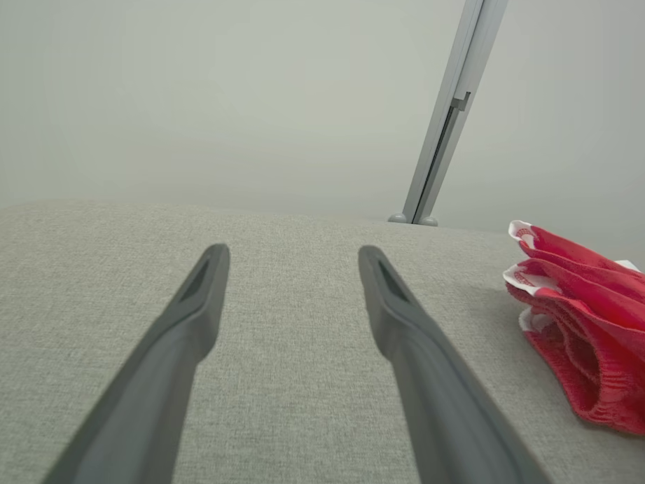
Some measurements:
[request] What distance separates point [291, 203] from the camera, in inches?
[reply] 28.9
[request] I want to know how far point [372, 257] is from the camera. Measure in inches.
[reply] 3.9
[request] Please report the distance between the lens and point [118, 287]. Measure in inches.
[reply] 10.3
[request] Which one's further back, point [258, 28] or point [293, 271]?
[reply] point [258, 28]
